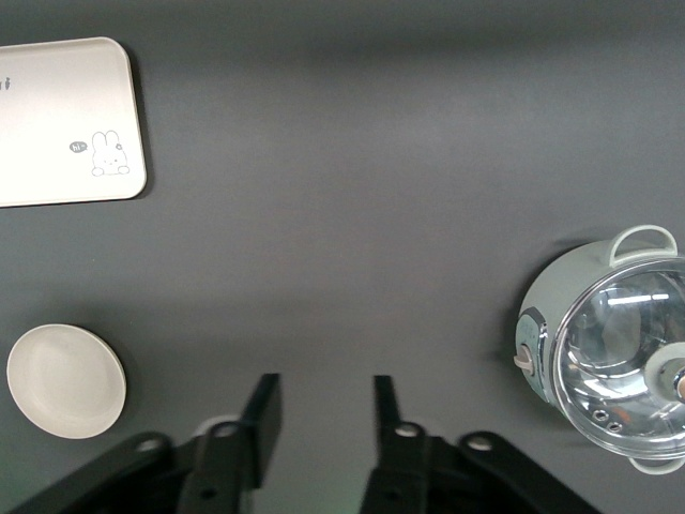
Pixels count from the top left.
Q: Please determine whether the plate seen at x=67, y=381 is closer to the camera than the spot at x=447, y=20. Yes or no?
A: no
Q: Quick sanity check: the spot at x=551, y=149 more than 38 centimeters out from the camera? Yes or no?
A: yes
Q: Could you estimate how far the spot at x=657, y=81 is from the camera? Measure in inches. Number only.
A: 20.7
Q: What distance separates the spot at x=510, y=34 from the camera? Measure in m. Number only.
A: 0.531
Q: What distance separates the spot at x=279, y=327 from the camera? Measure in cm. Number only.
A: 63.4
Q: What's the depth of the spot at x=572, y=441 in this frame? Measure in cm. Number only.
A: 62.7
